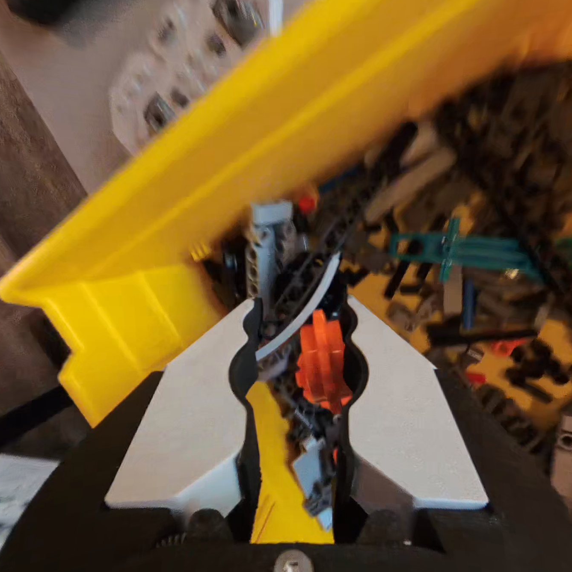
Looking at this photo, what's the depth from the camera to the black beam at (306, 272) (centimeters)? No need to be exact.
It's about 16 centimeters away.
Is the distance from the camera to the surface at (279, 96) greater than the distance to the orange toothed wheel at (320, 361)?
no
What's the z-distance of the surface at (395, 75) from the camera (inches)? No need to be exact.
Close to 4 inches.
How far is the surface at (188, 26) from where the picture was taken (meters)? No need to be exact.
0.15 meters, roughly.
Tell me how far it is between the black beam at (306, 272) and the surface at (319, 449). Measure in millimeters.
That's roughly 104 millimeters.
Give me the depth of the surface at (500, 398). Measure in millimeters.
The camera is 162 millimeters from the surface at (500, 398).
